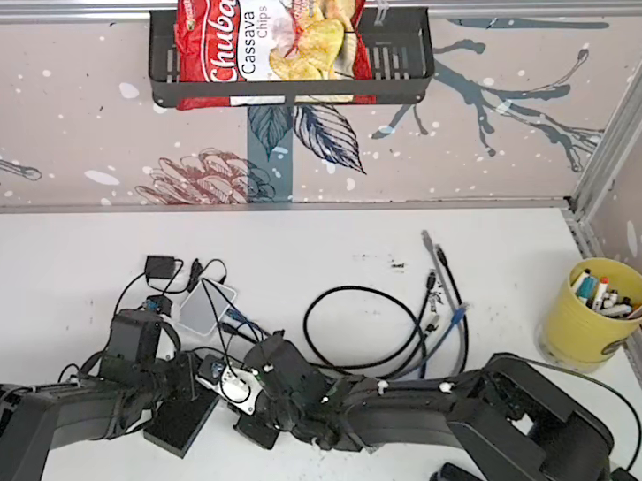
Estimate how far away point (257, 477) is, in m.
0.895
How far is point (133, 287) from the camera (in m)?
0.784
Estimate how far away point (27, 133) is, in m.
1.169
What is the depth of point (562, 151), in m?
1.211
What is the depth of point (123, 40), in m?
1.045
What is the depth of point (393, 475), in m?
0.897
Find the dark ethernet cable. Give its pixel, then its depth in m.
(440, 249), 1.176 m
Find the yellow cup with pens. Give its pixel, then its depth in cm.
(600, 303), 93.9 cm
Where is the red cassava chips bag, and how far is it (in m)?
(241, 42), 0.913 m
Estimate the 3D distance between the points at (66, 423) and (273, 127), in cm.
73.8
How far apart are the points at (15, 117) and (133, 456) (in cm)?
62.7
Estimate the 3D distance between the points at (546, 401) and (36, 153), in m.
0.976
